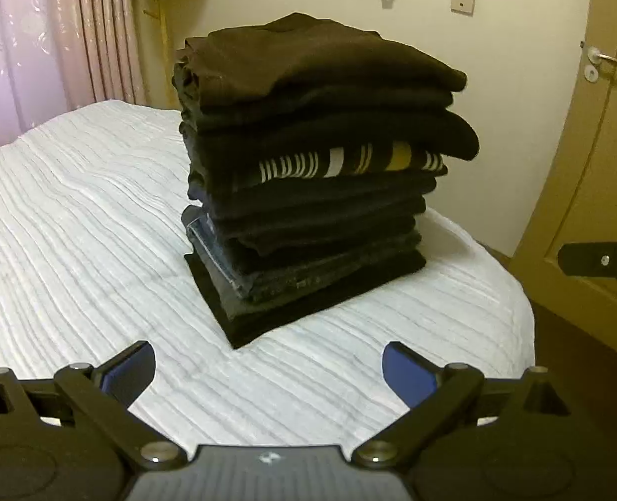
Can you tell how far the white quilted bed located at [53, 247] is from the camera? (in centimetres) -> 60.9 cm.
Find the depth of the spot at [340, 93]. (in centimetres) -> 36.0 cm.
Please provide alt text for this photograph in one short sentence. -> A tall stack of folded dark clothes rests on a bed with a white cover, with a gripper in the foreground.
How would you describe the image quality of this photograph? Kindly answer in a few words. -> Somewhat soft and grainy, but clear overall.
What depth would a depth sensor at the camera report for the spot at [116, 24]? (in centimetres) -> 150.4 cm.
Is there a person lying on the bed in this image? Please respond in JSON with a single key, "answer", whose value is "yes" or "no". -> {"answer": "no"}
